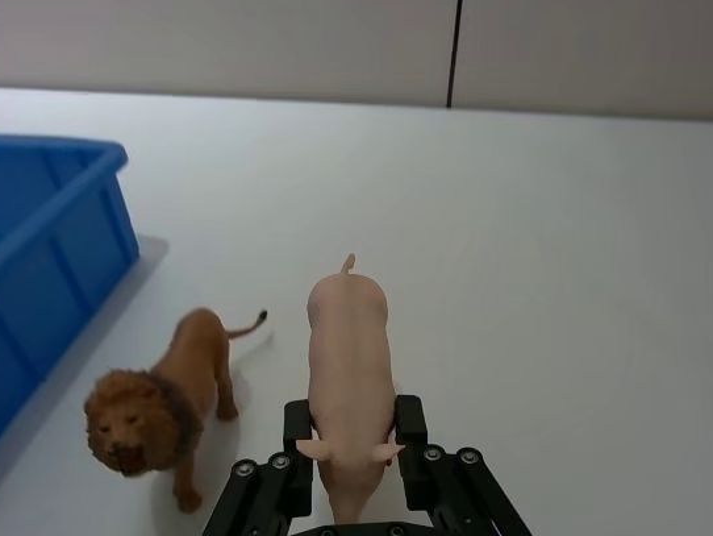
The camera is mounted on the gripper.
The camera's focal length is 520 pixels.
### For this image, determine the depth of the surface at 433,439.
22.4 cm

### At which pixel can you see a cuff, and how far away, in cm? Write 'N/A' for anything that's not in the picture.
N/A

### What's the straight distance from the surface at 678,307 over to the darker shaggy mane located at 163,408? Write 'N/A' for anything that's not in the picture.
27.2 cm

